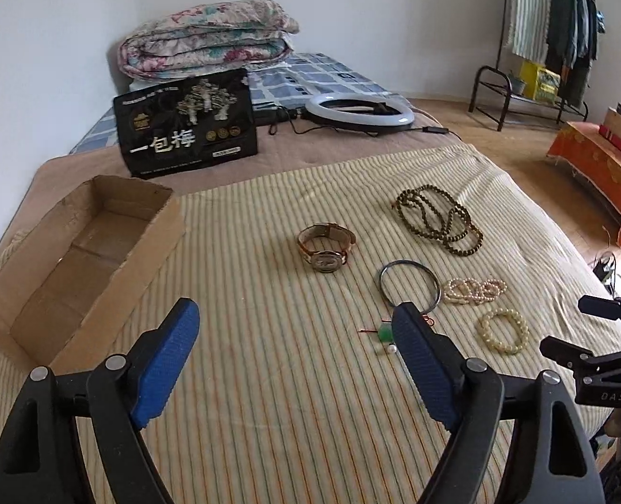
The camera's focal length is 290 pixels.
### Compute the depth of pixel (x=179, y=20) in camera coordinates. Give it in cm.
75.7

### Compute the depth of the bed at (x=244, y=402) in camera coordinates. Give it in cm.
21.0

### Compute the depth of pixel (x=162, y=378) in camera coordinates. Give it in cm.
7.6

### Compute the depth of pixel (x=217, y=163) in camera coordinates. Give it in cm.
45.7

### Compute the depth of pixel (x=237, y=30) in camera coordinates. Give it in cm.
86.9

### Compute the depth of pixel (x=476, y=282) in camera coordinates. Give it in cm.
29.6

